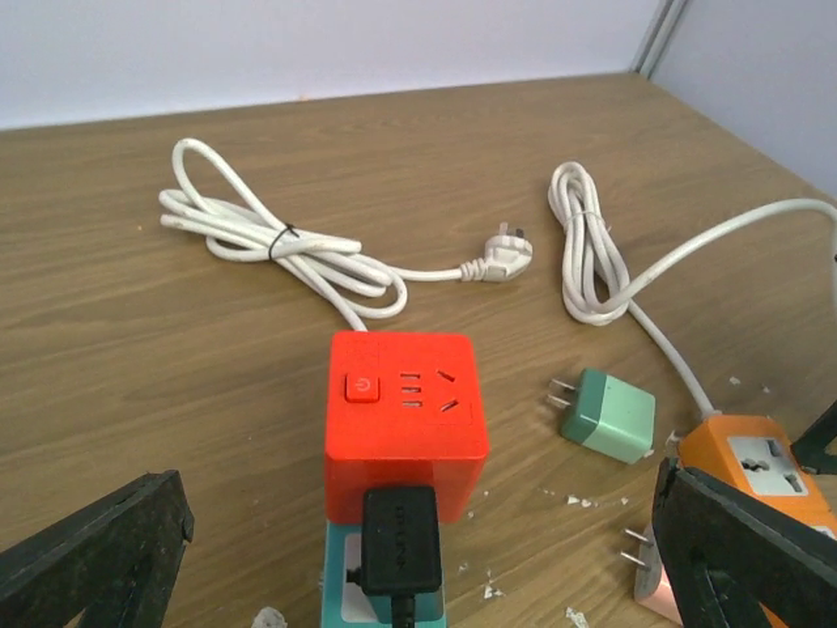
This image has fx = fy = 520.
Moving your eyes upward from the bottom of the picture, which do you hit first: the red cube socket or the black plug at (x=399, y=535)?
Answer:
the black plug
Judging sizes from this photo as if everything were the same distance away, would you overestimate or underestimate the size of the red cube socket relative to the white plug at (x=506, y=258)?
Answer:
overestimate
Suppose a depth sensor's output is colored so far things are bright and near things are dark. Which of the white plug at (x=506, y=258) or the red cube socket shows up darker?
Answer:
the red cube socket
